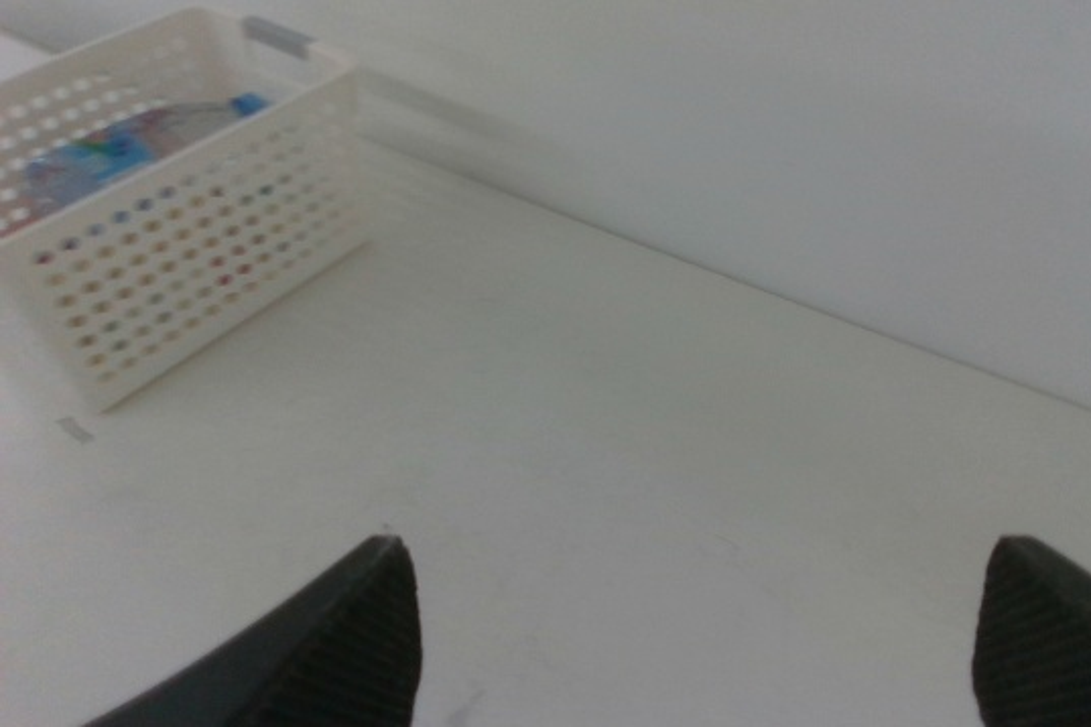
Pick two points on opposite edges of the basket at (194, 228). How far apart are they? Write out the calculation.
Physical size ≈ 22.0 cm
Edge pixels: (91, 43), (263, 309)
Size in pixels = √((263 - 91)² + (309 - 43)²) = 317 px
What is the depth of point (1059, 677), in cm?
9.7
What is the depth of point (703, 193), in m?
0.653
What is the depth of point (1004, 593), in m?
0.110
